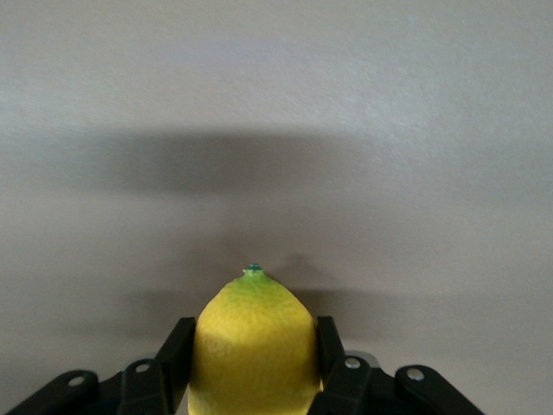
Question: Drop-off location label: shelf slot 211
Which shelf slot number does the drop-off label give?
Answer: The drop-off label gives shelf slot 211.

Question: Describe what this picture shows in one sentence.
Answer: A yellow lemon with a greenish tip sits between two black gripper fingers in front of a plain grey surface with soft shadows.

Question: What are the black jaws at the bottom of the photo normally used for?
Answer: Gripping and holding objects

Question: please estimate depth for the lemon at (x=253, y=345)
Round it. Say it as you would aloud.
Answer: Thirteen centimetres.

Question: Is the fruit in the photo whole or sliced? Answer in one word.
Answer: Whole

